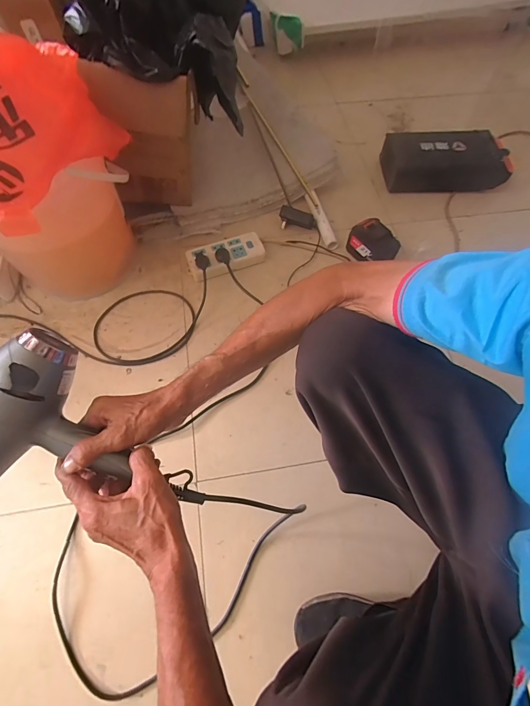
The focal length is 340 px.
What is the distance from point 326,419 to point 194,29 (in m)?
0.732

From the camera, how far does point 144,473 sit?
1.064 ft

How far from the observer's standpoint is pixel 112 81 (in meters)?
0.613

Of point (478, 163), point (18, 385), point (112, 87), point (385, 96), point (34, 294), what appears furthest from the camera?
point (385, 96)

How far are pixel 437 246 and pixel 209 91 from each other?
0.612 metres

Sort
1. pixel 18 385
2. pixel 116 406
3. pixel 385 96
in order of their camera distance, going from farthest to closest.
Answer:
1. pixel 385 96
2. pixel 116 406
3. pixel 18 385

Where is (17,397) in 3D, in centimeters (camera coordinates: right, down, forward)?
(-23.2, 4.1, 32.1)

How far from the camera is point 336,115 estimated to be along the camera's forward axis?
3.478ft

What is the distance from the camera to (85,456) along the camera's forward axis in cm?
33.1

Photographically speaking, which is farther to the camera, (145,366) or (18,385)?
(145,366)

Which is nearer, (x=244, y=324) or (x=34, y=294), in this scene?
(x=244, y=324)

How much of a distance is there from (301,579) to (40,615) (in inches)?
16.79

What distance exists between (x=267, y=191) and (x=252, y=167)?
94mm

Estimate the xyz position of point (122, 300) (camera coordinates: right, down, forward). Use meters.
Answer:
(-0.331, -0.123, 0.793)

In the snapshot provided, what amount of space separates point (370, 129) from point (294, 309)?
101.3cm

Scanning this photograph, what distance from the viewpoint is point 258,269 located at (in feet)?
2.716

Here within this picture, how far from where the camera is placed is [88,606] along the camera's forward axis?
546mm

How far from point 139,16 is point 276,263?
0.512 meters

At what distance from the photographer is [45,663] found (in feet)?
1.719

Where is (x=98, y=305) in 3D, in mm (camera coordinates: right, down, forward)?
(-382, -109, 788)

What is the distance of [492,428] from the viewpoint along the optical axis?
1.059ft

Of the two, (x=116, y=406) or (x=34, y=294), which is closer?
(x=116, y=406)

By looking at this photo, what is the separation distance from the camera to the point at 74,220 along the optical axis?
0.628 m
